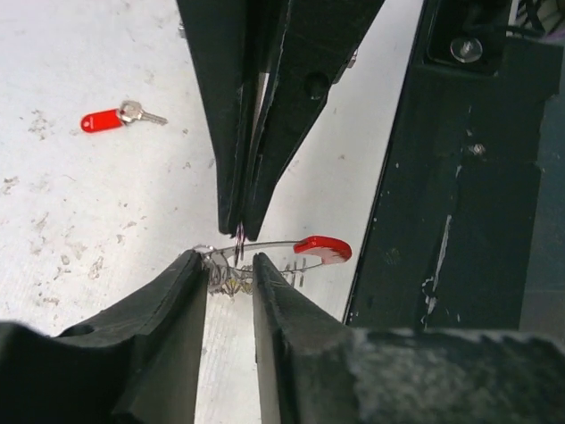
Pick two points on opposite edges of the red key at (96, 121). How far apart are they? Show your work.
True span ≈ 4.1 cm
Edges: (80, 125), (119, 117)
Apparent span = √((119 − 80)² + (125 − 117)²) = 40 px
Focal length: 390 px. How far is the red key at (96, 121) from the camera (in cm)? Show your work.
Depth = focal length × true span ÷ apparent span = 390 × 4.1 ÷ 40 = 40.0 cm
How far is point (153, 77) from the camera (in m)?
0.41
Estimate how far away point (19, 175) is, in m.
0.39
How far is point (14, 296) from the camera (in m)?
0.36
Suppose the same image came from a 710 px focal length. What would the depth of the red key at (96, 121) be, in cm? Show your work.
Depth = focal length × true span ÷ apparent span = 710 × 4.1 ÷ 40 = 72.8 cm
